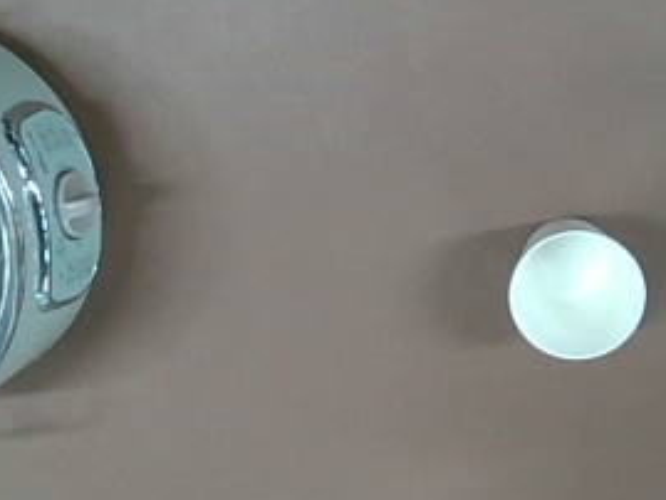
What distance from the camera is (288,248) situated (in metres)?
0.64

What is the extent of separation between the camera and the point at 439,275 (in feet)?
2.08

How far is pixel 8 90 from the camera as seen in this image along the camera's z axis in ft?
1.83

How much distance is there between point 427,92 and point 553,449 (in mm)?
257

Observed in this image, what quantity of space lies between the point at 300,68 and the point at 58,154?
0.16 m

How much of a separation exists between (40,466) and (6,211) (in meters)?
0.26

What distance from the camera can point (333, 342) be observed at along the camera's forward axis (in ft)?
2.14

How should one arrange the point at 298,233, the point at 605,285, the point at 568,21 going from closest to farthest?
the point at 605,285
the point at 568,21
the point at 298,233

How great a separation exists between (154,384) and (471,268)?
0.766 feet

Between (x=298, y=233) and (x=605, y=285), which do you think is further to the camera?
(x=298, y=233)

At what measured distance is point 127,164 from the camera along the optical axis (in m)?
0.64

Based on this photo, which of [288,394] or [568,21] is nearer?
[568,21]

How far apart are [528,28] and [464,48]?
4.2 centimetres

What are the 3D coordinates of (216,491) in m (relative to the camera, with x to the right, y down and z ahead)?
(-0.082, 0.170, 0.688)

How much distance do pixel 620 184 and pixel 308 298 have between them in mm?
217

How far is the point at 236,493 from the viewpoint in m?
0.69

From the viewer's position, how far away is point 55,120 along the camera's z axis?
1.900 ft

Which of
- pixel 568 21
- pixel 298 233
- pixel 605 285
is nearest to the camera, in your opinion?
pixel 605 285

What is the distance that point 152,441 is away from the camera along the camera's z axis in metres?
0.68

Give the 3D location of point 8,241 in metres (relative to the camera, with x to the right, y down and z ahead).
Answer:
(-0.173, -0.005, 0.520)

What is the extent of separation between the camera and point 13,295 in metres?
0.53

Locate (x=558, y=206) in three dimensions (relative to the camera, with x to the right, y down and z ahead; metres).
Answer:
(0.146, -0.028, 0.614)

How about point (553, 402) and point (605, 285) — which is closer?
point (605, 285)
